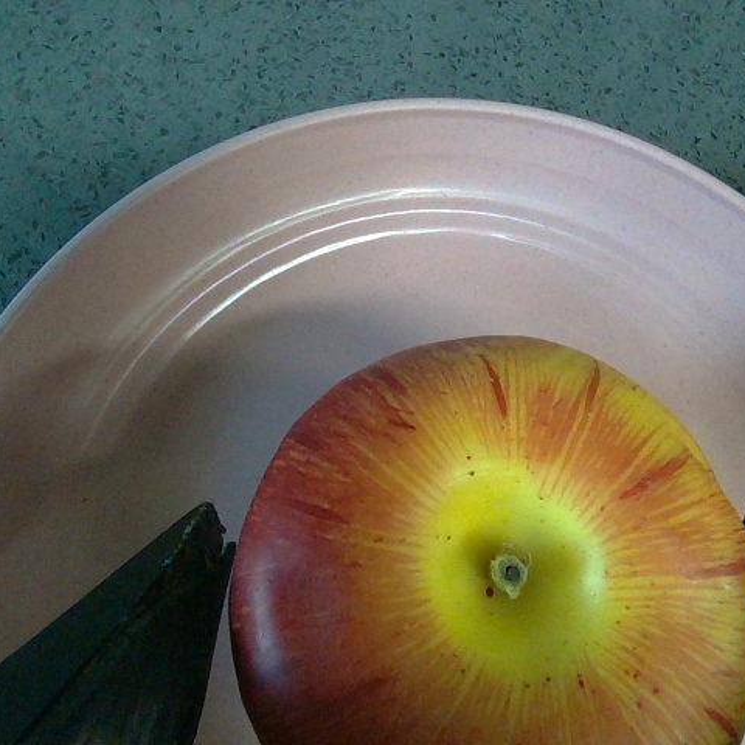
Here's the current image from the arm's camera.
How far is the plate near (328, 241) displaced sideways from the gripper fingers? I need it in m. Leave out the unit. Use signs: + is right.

-0.029

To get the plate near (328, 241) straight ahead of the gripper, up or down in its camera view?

up

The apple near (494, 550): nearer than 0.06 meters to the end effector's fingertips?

Yes

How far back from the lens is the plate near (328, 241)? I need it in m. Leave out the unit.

0.144

